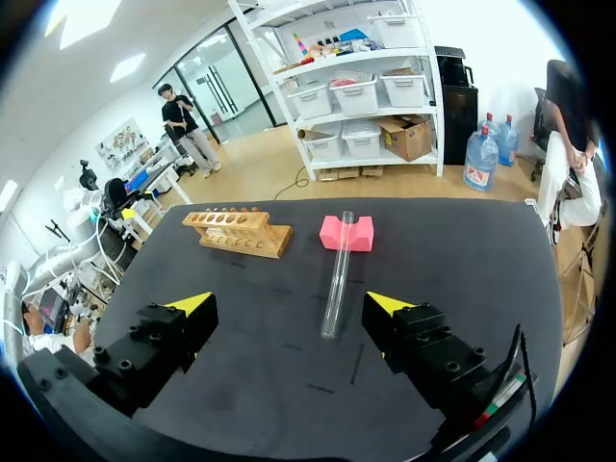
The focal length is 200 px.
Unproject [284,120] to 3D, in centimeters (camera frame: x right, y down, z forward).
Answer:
(-20.1, -191.3, 342.7)

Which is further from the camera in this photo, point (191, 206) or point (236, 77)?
point (236, 77)

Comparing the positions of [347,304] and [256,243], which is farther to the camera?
[256,243]

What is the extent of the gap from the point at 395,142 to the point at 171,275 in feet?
5.134

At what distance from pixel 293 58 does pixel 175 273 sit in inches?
73.53

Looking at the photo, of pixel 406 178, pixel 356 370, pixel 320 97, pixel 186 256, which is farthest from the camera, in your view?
pixel 406 178

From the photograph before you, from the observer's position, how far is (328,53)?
1001mm

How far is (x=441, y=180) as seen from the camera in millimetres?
1268

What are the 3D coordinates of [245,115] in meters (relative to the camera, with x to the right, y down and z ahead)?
(-1.016, -2.228, 3.689)

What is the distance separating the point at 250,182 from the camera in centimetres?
232.4

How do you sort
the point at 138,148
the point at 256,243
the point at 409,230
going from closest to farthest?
the point at 409,230
the point at 256,243
the point at 138,148

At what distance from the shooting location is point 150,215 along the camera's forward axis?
10.417 ft

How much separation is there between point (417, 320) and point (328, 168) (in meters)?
1.846

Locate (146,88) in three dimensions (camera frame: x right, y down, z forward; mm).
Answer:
(-3796, -3483, 3247)

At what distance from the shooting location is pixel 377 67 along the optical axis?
121.3cm

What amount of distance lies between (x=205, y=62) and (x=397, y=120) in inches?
148.56

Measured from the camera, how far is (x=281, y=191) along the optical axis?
76.49 inches

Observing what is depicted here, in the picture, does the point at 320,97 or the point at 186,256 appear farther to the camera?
the point at 320,97

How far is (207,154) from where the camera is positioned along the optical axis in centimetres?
288.7

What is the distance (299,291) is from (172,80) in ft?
17.049

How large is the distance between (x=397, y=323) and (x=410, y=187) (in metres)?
1.562

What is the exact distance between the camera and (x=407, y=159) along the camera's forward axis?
4.258ft

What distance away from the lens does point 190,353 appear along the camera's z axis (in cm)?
6.4
